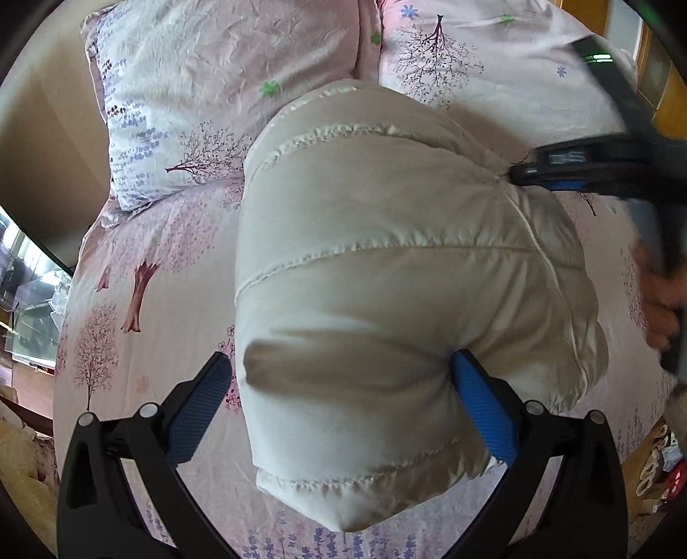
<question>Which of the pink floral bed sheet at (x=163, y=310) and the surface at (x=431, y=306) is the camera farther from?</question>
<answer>pink floral bed sheet at (x=163, y=310)</answer>
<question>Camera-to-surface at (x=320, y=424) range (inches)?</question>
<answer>3.5</answer>
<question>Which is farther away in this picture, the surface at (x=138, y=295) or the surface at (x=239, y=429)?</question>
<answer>surface at (x=138, y=295)</answer>
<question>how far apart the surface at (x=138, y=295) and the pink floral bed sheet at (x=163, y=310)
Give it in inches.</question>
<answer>2.2</answer>
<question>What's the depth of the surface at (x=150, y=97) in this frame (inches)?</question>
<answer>8.4</answer>
